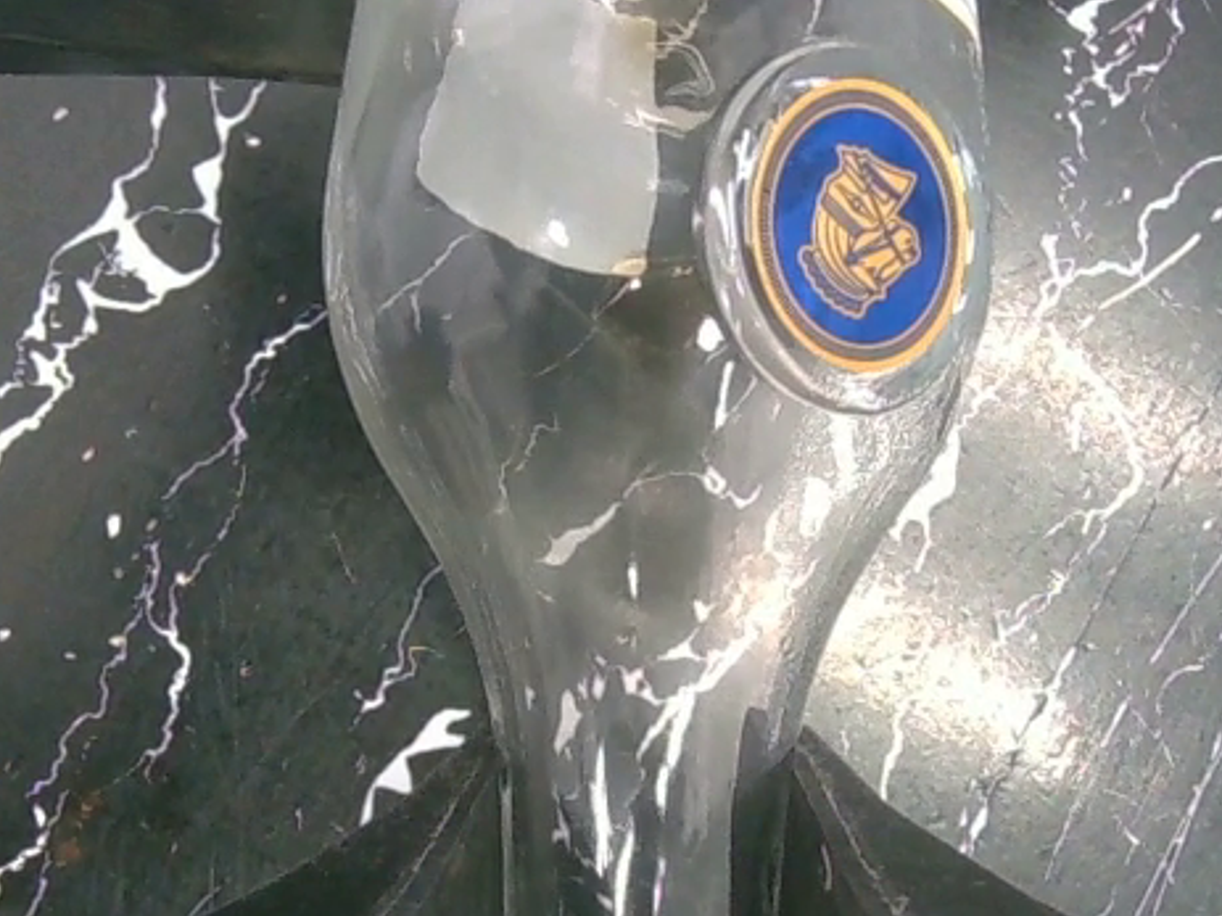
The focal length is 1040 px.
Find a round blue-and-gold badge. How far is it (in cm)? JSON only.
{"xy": [853, 223], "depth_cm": 10.9}
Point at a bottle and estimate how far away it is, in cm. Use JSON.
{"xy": [661, 254], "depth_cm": 10.5}
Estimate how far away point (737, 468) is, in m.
0.11
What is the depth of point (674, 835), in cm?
11.7
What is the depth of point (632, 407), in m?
0.11
